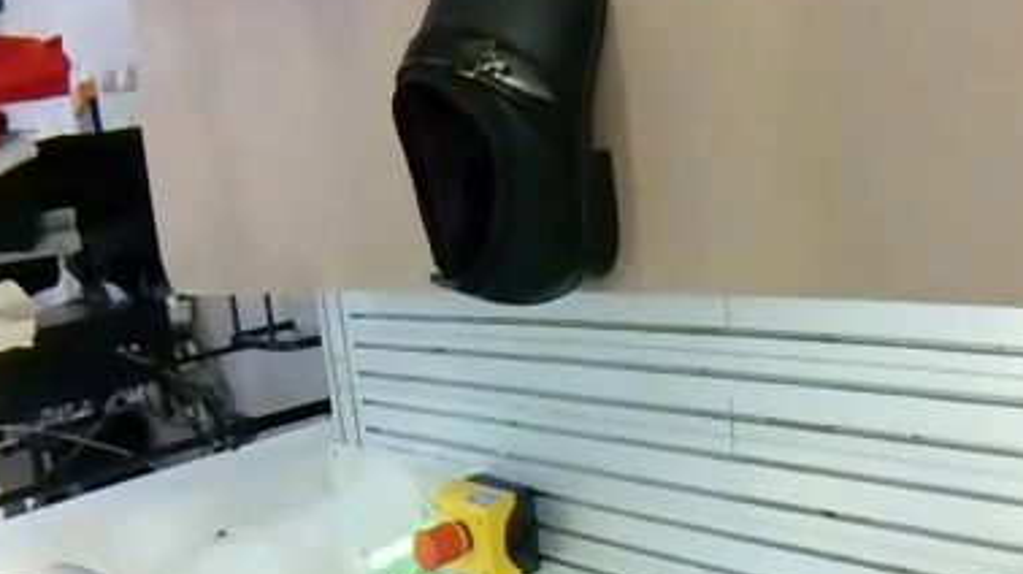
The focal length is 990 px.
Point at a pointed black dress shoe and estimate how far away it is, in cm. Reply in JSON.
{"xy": [493, 79], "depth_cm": 45.8}
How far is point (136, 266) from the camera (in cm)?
301.7
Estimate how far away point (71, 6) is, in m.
3.232
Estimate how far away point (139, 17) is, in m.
0.877
